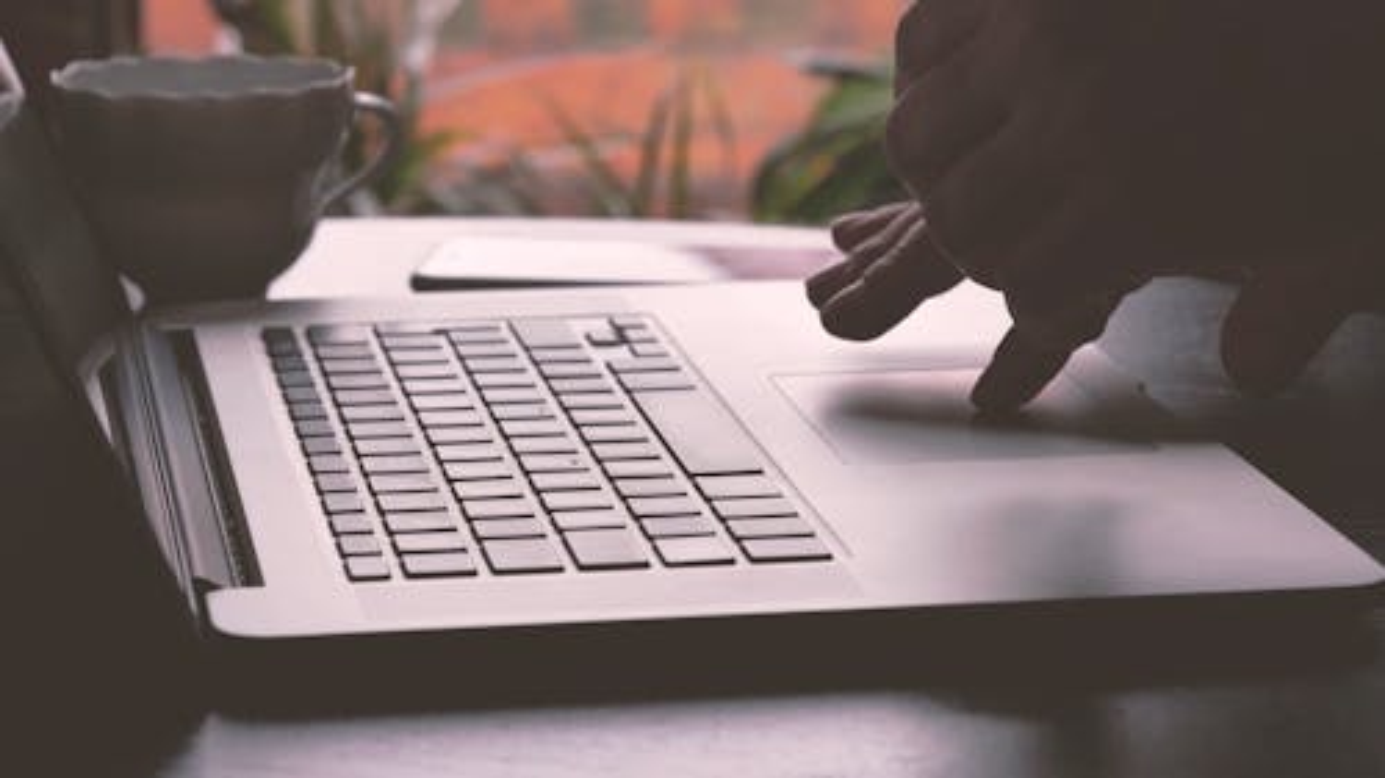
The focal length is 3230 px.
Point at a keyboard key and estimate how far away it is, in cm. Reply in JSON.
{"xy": [699, 433], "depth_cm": 77.5}
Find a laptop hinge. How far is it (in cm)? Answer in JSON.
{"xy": [184, 463], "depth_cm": 75.8}
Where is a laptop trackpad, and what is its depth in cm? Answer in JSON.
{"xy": [954, 419], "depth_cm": 80.0}
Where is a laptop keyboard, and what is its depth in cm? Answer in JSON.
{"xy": [524, 449], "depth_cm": 75.8}
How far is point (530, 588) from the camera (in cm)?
66.9
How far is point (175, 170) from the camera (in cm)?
94.2
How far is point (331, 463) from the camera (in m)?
0.750
